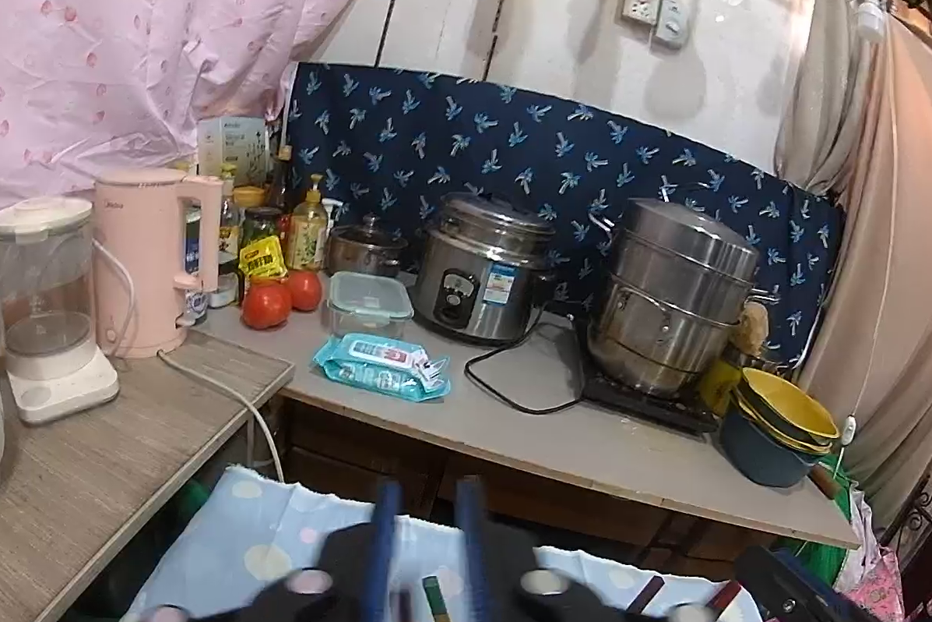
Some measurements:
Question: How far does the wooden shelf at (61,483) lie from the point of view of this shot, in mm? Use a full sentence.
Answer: The range from the camera to the wooden shelf at (61,483) is 357 mm.

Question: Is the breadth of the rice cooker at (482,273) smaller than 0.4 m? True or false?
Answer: True.

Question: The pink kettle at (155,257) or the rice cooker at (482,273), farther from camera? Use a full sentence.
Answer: Out of the pink kettle at (155,257) and the rice cooker at (482,273), the one further from the camera is the rice cooker.

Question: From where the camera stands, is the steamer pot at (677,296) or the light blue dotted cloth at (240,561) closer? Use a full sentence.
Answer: Of the steamer pot at (677,296) and the light blue dotted cloth at (240,561), the camera is closer to the light blue dotted cloth.

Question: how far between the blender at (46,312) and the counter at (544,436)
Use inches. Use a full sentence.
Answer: The blender at (46,312) and the counter at (544,436) sit about 27.1 in from each other.

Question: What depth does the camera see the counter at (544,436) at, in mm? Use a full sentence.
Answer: The z-distance from the camera to the counter at (544,436) is 694 mm.

